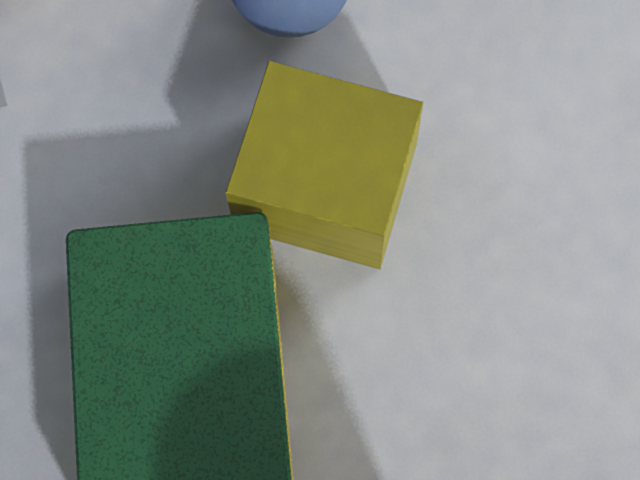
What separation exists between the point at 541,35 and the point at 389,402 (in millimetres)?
140

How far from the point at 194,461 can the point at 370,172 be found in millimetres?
103

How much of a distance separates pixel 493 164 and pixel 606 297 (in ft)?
0.192

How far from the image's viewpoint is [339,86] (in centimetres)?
43.8

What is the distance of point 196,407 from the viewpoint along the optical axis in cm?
41.4

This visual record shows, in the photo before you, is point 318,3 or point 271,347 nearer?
point 271,347

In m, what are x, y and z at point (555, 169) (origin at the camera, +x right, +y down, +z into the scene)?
(0.080, -0.024, 0.472)

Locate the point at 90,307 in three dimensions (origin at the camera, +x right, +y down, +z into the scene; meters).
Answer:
(-0.070, 0.021, 0.423)

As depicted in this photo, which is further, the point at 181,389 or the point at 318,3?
the point at 318,3

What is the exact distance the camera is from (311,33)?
0.471 m

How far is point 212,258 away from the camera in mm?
427

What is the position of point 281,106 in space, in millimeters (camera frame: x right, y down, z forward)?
(-12, -42, 437)

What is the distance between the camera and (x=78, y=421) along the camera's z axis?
414 millimetres

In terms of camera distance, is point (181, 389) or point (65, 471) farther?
point (65, 471)

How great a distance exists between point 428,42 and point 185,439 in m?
0.167

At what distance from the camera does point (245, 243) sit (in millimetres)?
428

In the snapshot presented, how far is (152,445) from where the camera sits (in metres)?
0.411

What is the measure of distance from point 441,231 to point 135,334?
0.111m

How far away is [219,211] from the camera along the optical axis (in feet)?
1.539

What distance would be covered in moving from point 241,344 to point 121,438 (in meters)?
0.045

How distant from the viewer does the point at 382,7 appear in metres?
0.489
